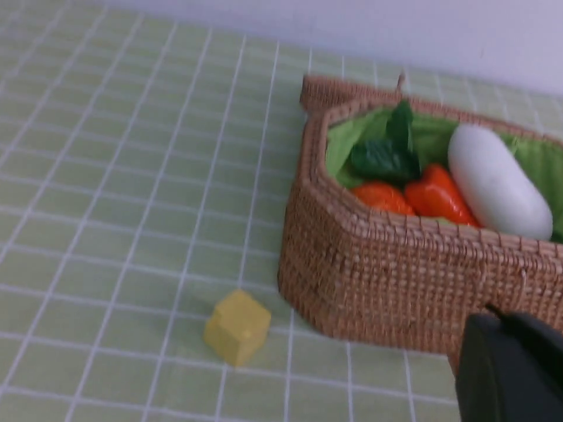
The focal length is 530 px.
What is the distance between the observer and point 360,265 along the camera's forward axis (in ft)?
1.192

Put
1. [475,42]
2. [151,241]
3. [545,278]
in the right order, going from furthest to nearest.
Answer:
[475,42] > [151,241] > [545,278]

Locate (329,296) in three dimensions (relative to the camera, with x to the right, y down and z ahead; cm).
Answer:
(3.6, 6.4, 39.1)

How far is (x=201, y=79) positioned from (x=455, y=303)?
0.433 meters

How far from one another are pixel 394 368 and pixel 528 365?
1.110ft

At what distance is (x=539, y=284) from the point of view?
0.360 meters

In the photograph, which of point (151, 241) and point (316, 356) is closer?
point (316, 356)

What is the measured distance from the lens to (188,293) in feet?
1.417

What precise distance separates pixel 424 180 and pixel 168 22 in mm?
489

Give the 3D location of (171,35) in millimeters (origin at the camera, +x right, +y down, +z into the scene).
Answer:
(-151, -241, 736)

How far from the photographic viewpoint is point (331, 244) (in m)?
0.367

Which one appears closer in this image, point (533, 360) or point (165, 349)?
point (533, 360)

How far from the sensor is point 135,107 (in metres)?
0.600

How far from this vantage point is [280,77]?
709 millimetres

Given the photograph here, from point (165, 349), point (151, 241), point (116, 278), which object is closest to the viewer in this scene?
point (165, 349)

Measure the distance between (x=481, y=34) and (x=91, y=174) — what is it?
1.901ft

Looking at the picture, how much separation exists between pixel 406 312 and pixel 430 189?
0.108m

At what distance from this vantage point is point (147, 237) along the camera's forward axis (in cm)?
46.9

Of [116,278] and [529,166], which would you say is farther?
[529,166]

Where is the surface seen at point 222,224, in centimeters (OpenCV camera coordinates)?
(-5.5, 1.3, 49.4)

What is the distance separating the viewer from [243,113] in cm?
63.1

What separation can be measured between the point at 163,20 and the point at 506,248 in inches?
23.69

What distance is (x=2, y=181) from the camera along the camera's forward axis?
0.486 metres
